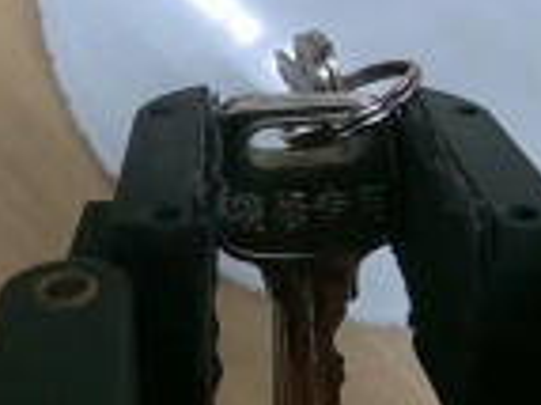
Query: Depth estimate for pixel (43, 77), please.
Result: 191 mm from the camera.
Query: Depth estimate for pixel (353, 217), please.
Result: 102 mm from the camera.
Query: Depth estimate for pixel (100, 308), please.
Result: 70 mm from the camera.
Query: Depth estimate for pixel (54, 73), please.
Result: 191 mm from the camera.
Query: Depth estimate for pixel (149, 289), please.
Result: 78 mm from the camera.
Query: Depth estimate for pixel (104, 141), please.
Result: 179 mm from the camera.
